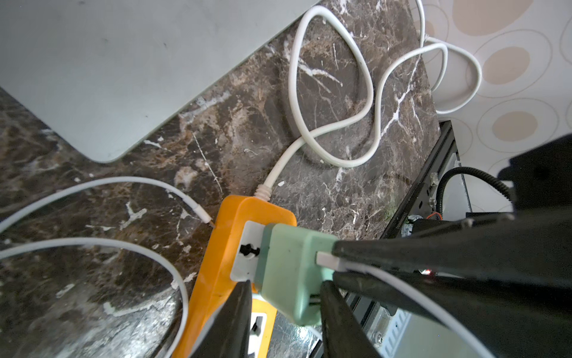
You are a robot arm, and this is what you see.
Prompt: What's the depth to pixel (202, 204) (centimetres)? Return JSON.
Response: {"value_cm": 13.8}

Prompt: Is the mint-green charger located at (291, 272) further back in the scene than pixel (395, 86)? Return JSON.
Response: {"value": false}

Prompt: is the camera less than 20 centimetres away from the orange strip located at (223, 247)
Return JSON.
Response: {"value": true}

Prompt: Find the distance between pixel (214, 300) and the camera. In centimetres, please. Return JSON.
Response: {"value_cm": 11.2}

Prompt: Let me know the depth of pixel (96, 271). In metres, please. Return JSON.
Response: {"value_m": 0.106}

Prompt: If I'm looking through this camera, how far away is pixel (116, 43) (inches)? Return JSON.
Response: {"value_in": 4.1}

